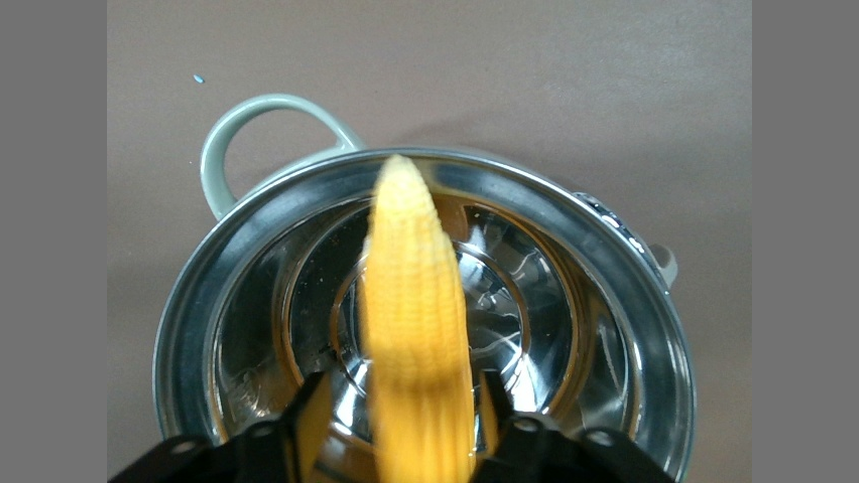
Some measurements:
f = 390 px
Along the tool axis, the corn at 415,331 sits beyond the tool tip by 0.006 m.
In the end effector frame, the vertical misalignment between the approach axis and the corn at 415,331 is 0.021 m up.
